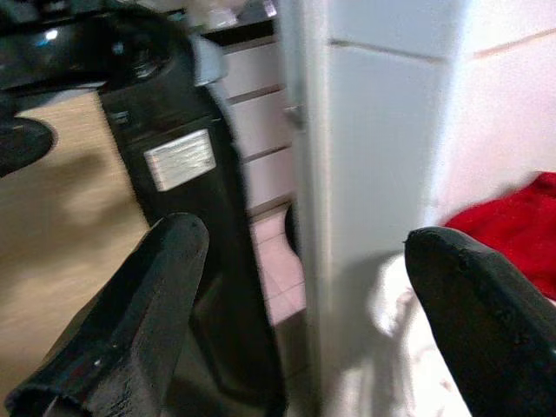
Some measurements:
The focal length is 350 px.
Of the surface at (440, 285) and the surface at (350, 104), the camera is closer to the surface at (440, 285).
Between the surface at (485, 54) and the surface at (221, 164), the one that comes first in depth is the surface at (485, 54).
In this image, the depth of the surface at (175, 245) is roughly 8 cm.
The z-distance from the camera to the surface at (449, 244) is 8 cm.
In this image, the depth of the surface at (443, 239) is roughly 8 cm.
